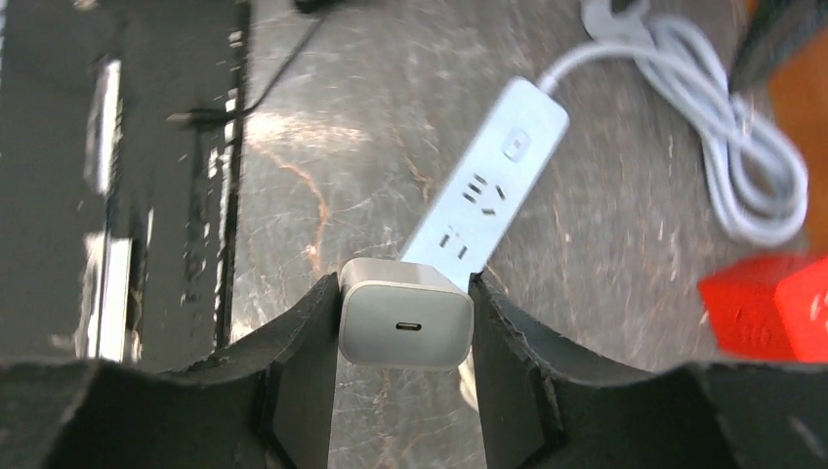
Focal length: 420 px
- Which is safer from a crop that removes the bottom part of the photo, the white power strip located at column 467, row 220 or the white charger plug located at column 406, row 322?
- the white power strip
- Would pushing the red plastic cube socket toward the gripper mean moving it rightward in the camera's view?
- no
- If I widen the canvas only on the side opposite where the red plastic cube socket lies relative to the gripper, do I extend the right or left edge?
- left
- If the white charger plug were perfectly sharp in this shot, would any blur on the white power strip come from it being in front of the focus or behind the focus?
- behind the focus
